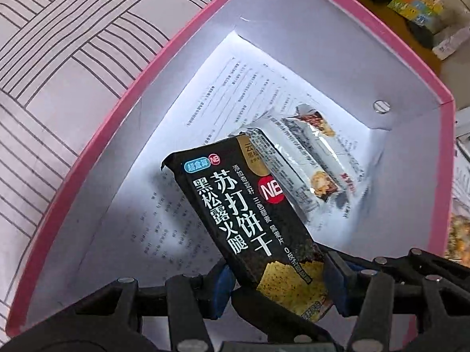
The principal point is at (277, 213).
What are the coordinates, in centimeters, of the black cracker pack in a camera-centered frame with axes x right, y down, z forward? -> (-2.0, 0.6, 15.5)
